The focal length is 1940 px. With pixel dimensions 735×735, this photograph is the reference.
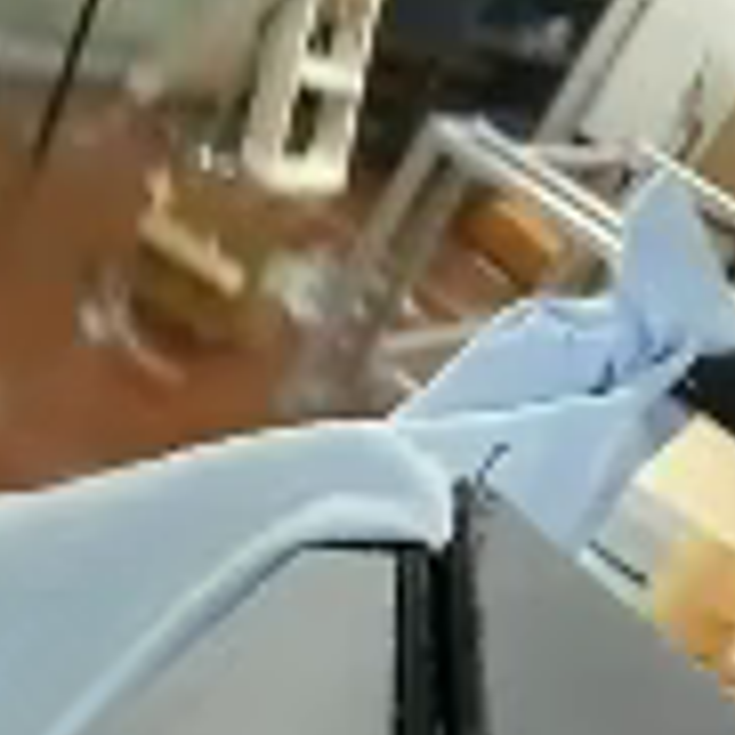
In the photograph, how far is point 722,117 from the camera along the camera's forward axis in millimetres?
6383

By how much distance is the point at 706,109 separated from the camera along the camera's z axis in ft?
21.078

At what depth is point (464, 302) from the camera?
4.117 metres

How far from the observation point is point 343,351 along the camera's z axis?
402.1 centimetres

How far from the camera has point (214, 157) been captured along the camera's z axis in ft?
14.700

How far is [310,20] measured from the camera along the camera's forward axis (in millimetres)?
4288

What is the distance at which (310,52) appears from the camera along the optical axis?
14.169ft
